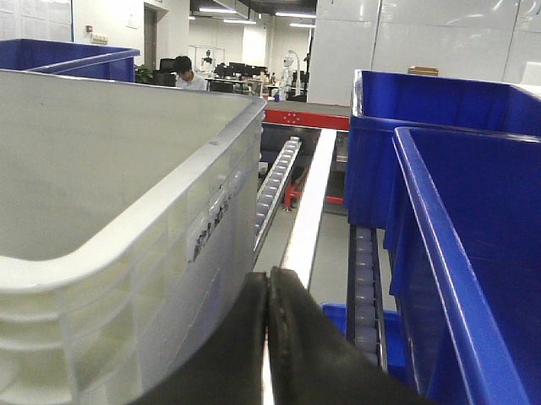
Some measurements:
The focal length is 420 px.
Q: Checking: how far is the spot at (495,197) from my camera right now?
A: The depth is 54.2 centimeters.
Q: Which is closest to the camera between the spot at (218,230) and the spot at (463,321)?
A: The closer one is the spot at (463,321).
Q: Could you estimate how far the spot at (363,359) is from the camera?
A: Estimated at 7.4 centimeters.
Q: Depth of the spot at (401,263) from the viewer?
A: Roughly 47.7 centimeters.
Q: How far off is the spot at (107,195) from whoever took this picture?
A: It's about 42.6 centimeters away.
